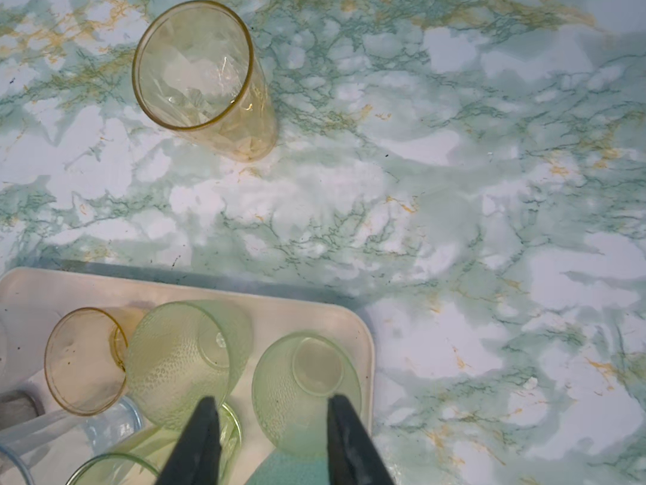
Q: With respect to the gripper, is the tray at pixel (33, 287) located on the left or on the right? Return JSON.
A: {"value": "left"}
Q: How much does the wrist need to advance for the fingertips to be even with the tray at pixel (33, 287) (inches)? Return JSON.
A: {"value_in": 10.5}
